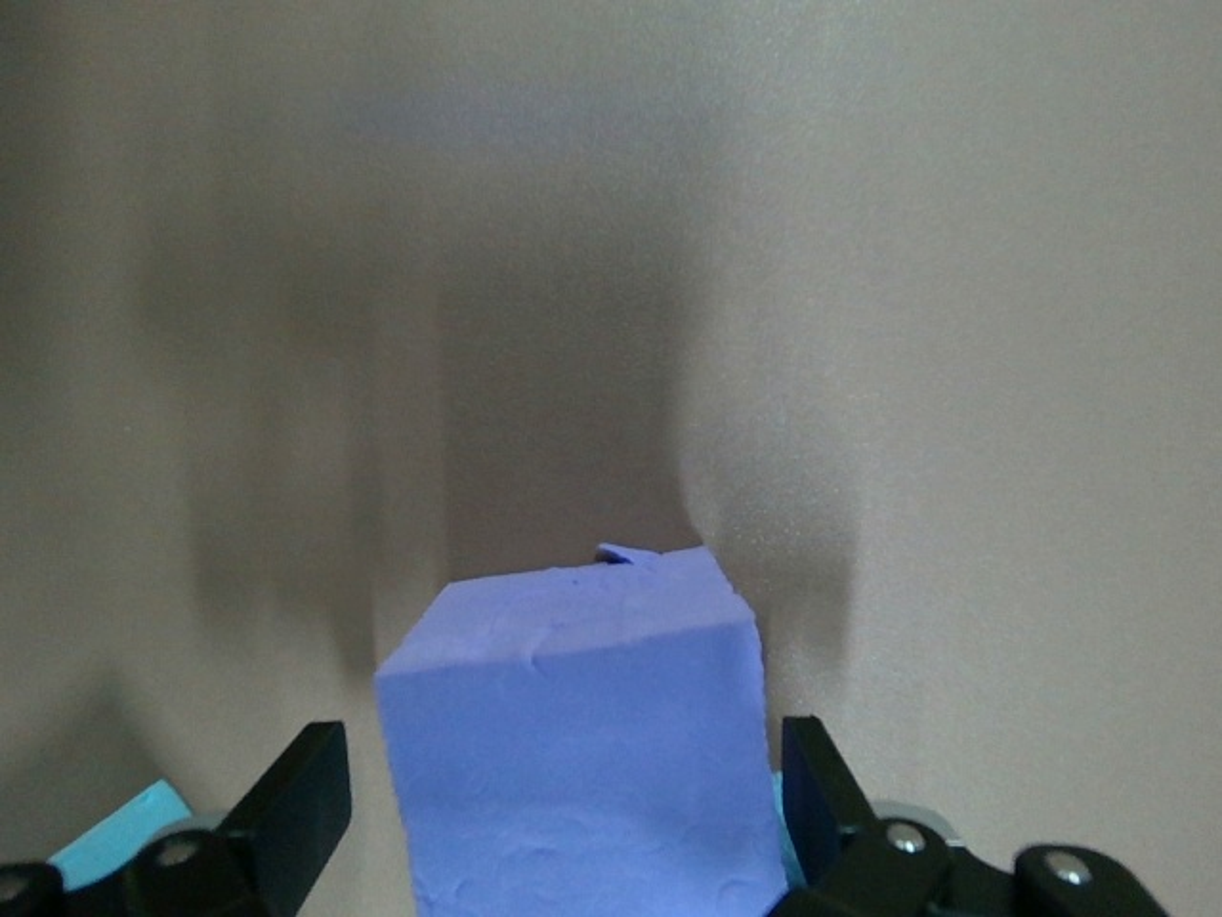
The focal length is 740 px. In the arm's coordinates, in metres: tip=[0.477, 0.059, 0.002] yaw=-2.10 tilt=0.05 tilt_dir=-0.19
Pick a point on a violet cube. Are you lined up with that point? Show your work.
Violet cube: at (583, 734)
Spot straight below the gripper: (566, 730)
Gap right in the picture ≈ 0.007 m
Gap up in the picture ≈ 0.020 m
Picture right, in the arm's axes = (cos(yaw), sin(yaw)) = (cos(-2.10), sin(-2.10)) = (-0.505, -0.863)
Picture up, in the arm's axes = (-sin(yaw), cos(yaw)) = (0.863, -0.505)
Move = gap right × picture right + gap up × picture up = 0.007 × (-0.505, -0.863) + 0.020 × (0.863, -0.505) = (0.014, -0.016) m
Target = tip + move = (0.477, 0.059) + (0.014, -0.016) = (0.491, 0.043) m
Distance to move = √(0.014² + (-0.016)²) = 0.021 m
Lined up (within 0.02 m)? 0.021 ≥ 0.02, so no
